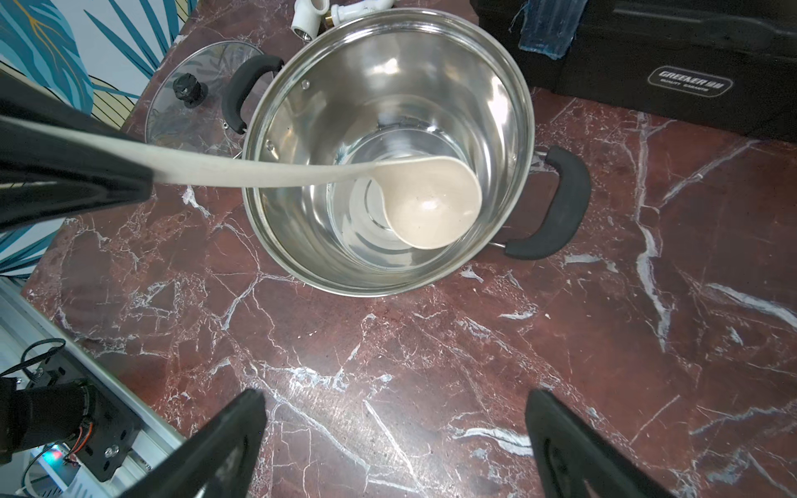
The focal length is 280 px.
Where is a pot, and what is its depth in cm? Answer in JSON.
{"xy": [405, 84], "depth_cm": 31.2}
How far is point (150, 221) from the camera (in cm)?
43.4
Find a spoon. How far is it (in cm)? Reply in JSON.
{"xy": [430, 187], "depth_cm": 23.6}
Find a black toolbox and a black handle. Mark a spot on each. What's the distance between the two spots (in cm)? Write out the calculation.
Black toolbox: pixel (698, 61), depth: about 23.9 cm
Black handle: pixel (554, 234), depth: about 18.9 cm
Offset in the image plane: about 20.8 cm
Depth offset = 23.9 - 18.9 = 5.0 cm
Distance = sqrt(offset in the image plane^2 + depth offset^2) = sqrt(20.8^2 + 5.0^2) = 21.4 cm
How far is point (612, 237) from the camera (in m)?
0.292
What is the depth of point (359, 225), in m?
0.355
